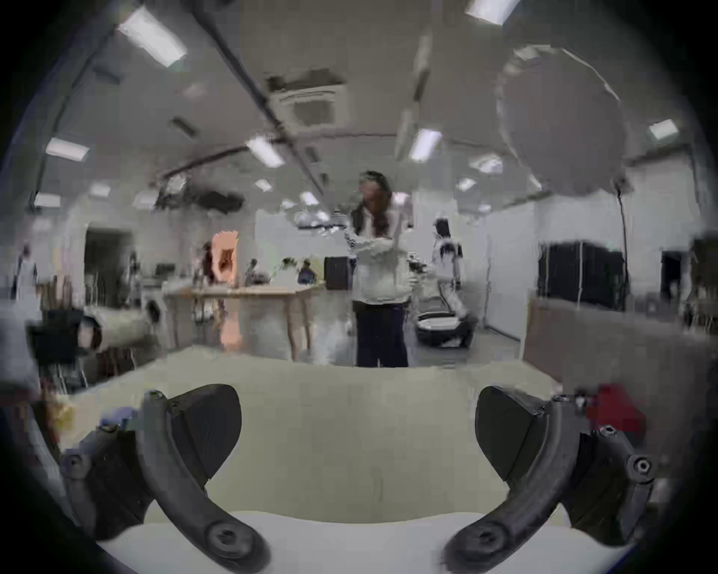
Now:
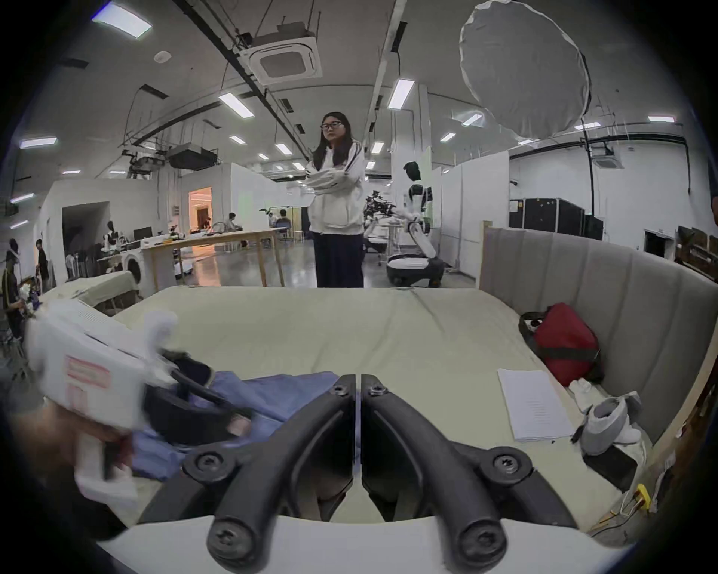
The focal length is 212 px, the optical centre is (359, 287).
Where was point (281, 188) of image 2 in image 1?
[304, 236]
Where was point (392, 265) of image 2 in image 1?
[423, 325]
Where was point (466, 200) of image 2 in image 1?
[493, 252]
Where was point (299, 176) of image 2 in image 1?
[322, 226]
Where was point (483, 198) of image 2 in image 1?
[511, 250]
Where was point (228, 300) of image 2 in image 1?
[260, 378]
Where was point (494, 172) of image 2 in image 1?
[522, 223]
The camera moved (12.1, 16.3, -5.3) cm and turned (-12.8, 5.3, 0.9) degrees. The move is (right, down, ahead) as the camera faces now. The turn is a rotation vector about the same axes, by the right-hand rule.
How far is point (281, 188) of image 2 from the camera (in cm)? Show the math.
Match in image 1: (304, 236)
Lens distortion: too large to triangulate
Depth ≈ 675.8 cm
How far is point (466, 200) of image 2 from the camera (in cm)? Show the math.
Match in image 1: (493, 252)
Lens distortion: too large to triangulate
Depth ≈ 281.7 cm
